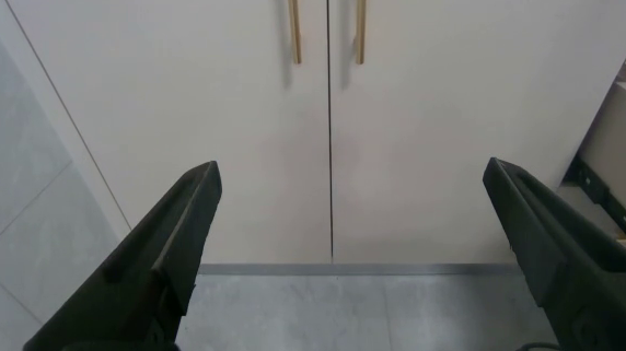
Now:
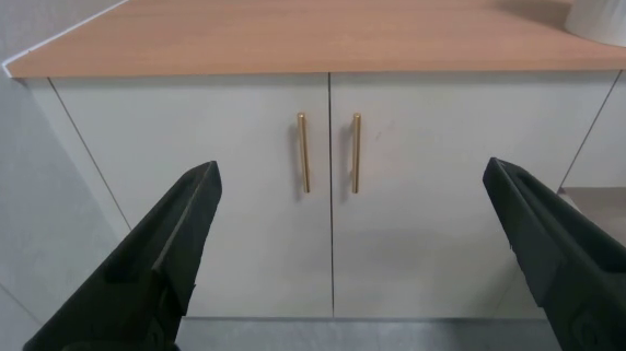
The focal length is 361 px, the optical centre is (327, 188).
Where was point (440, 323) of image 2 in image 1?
[455, 275]
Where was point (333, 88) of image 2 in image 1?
out of view
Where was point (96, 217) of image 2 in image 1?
[36, 111]
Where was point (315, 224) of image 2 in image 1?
[310, 124]
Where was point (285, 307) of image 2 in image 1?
[275, 250]
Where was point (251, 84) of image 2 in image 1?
out of view
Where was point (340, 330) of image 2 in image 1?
[341, 284]
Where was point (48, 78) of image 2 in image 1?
out of view
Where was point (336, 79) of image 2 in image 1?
out of view
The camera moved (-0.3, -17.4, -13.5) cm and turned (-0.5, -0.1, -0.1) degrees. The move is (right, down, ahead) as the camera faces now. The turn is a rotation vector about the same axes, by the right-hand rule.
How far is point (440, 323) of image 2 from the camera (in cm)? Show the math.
In image 1: (455, 275)
Lens distortion: small
Without the rotation = (455, 275) rotated by (0.5, 0.1, 0.1) degrees = (455, 272)
Shift in y = 272 - 323 = -51 px
Pixels from centre = 272 - 188 = 84 px
Depth = (focal length · move down - pixels from centre · move ahead) / shift = (361 · (-17.4) - 84 · (-13.5)) / (-51) = (-6281.4 - (-1134)) / (-51) = -5147.4 / (-51) = 100.9 cm
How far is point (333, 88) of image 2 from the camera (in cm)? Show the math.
In image 1: out of view, so can't triangulate
Depth by eye ≈ 50.6 cm
